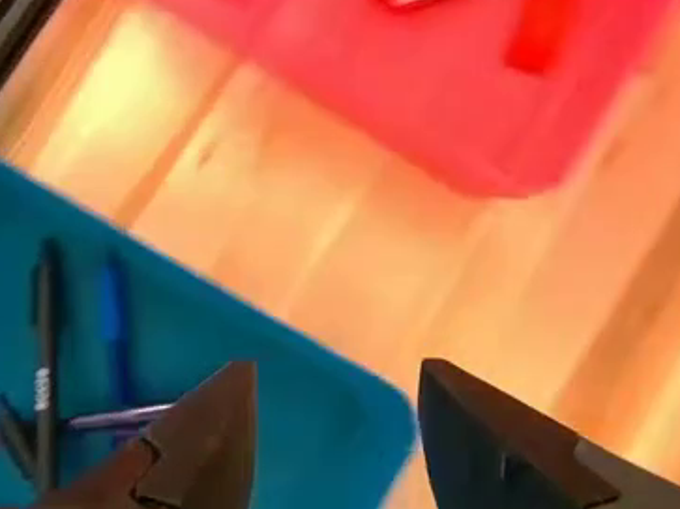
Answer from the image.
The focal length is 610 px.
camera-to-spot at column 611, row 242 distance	317 mm
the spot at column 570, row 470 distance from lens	68 mm
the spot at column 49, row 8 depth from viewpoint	304 mm
